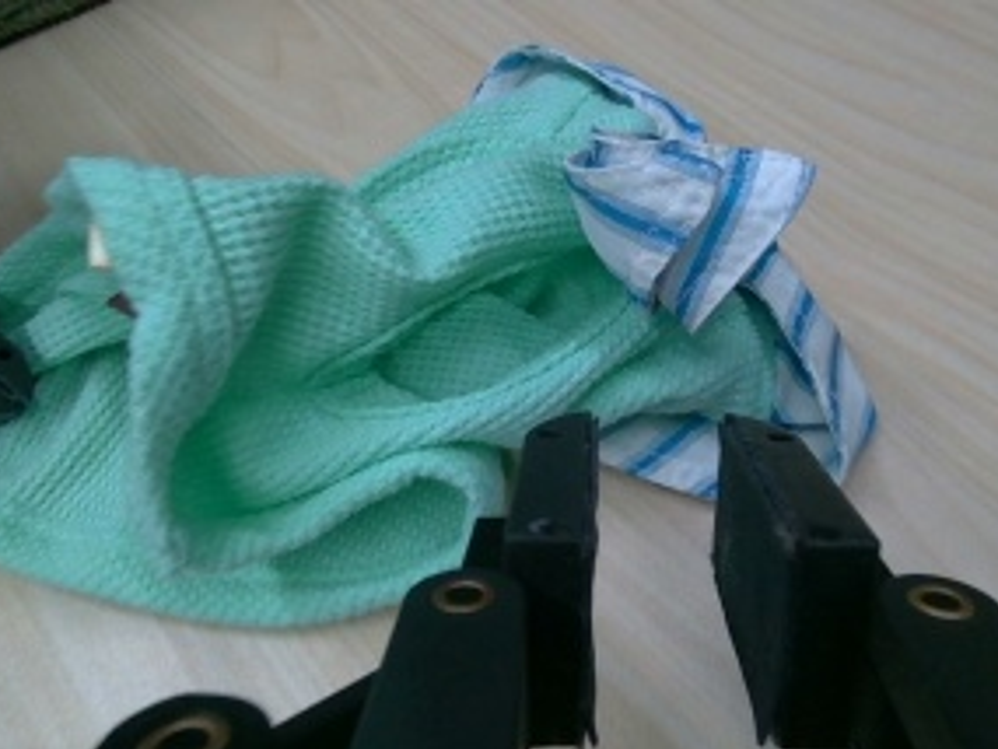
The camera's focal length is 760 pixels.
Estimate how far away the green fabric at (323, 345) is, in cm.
14.6
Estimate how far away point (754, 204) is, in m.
0.134
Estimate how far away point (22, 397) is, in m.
0.173
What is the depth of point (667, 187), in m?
0.136
